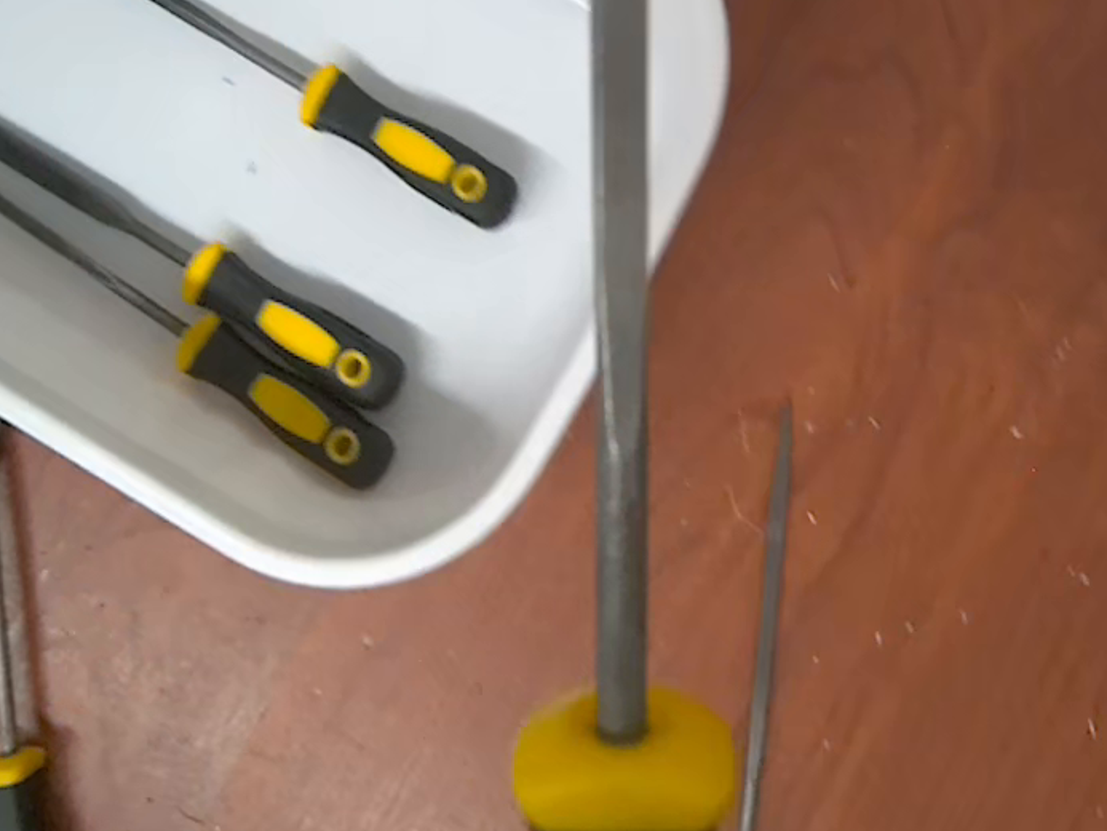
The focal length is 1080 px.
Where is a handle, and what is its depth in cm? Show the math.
Pixel: (409, 147)
Edge pixels: (306, 85), (509, 211)
Apparent size = √((509 − 306)² + (211 − 85)²) = 239 px
True size ≈ 6.0 cm
Depth = focal length × true size ÷ apparent size = 1080 × 6.0 ÷ 239 = 27.1 cm
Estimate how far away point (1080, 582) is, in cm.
29.3
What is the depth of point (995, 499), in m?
0.293
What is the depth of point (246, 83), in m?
0.287
